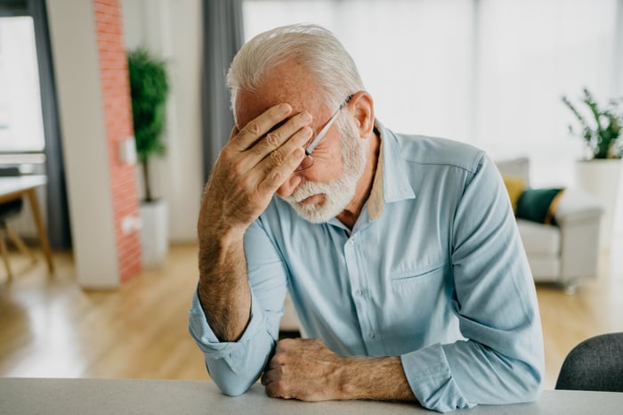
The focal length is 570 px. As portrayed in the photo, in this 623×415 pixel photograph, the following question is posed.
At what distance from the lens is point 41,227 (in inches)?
201

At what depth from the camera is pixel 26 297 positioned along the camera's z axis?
440 cm

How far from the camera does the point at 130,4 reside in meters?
5.54

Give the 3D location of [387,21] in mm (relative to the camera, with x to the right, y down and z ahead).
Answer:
(781, -1903, 5836)

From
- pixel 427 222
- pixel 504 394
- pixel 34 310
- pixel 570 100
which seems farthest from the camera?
pixel 570 100

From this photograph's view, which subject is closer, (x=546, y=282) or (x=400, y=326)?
(x=400, y=326)

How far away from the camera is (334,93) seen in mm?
1117

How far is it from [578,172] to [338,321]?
4423 mm

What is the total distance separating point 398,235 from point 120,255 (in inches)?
146

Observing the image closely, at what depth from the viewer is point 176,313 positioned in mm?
4016

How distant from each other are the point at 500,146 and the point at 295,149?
531cm

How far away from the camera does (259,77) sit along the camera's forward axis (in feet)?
3.52

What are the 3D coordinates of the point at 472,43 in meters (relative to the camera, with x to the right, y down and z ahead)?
(1.65, -1.68, 5.84)

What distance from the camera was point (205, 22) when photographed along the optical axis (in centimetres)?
580

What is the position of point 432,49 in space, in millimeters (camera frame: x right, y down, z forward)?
(1243, -1628, 5863)

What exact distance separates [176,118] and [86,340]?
300 centimetres

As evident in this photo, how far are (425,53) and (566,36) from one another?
1371 millimetres

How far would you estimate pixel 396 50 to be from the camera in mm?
5898

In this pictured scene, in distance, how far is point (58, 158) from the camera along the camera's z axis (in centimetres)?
572

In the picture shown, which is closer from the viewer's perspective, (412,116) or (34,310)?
(34,310)

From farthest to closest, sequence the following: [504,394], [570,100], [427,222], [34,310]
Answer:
[570,100] > [34,310] > [427,222] > [504,394]

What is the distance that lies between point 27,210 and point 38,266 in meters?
0.96

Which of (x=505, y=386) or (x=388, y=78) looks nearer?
(x=505, y=386)
